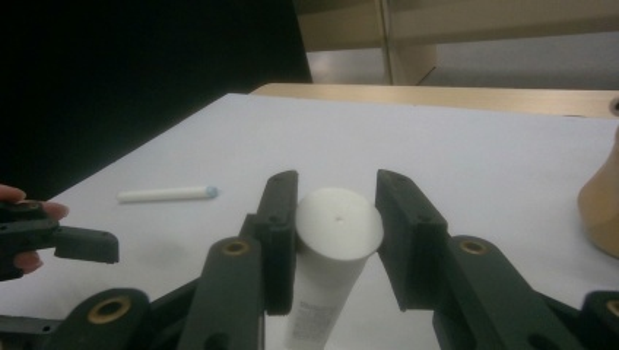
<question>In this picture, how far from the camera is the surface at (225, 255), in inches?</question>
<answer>2.6 in</answer>
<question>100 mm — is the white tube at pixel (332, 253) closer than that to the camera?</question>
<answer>yep</answer>
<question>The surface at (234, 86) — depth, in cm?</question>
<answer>128.4 cm</answer>
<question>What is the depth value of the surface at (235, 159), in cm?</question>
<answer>40.6 cm</answer>
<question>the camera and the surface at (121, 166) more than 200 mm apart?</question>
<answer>yep</answer>
